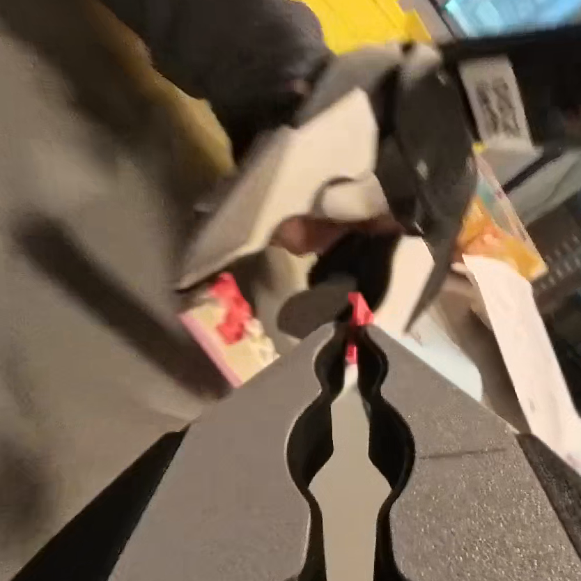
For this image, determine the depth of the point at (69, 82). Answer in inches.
Around 10.4 in
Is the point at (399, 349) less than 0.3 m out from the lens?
Yes
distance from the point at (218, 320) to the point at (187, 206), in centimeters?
Around 11.5 cm
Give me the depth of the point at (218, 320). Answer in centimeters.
Around 17.2 cm
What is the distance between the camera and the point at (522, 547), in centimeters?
Around 6.8 cm
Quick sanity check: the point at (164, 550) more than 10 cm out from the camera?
No
